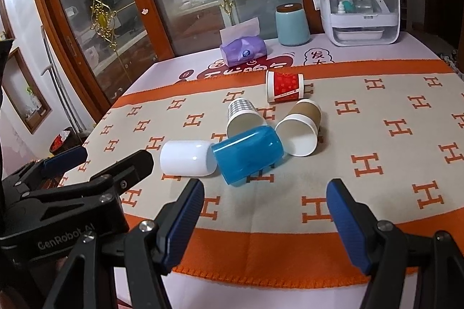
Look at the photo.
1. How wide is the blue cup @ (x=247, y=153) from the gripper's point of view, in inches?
2.6 inches.
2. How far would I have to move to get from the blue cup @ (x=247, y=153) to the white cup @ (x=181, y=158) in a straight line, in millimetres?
113 millimetres.
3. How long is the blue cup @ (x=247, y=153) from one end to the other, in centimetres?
10.2 centimetres.
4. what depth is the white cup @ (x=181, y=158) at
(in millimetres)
344 millimetres.
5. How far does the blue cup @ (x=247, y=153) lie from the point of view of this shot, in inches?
13.0 inches.
